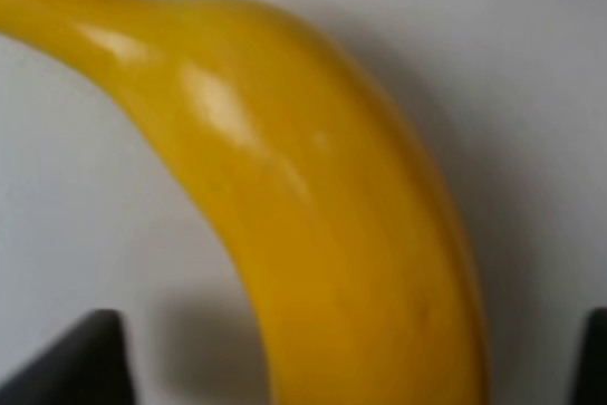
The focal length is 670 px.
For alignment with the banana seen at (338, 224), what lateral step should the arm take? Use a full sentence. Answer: Measured sideways from the fingers, the position of the banana seen at (338, 224) is 0.3 centimeters to the left.
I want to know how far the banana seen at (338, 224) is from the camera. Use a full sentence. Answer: From where the picture was taken, the banana seen at (338, 224) is about 9.0 centimeters away.
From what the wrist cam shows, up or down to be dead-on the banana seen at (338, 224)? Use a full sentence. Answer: In image space, the end effector points at the banana seen at (338, 224) after moving up.
